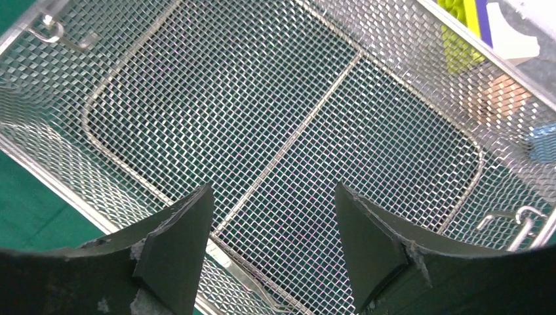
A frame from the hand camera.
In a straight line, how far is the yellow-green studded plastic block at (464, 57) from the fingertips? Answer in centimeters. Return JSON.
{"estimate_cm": 17.6}
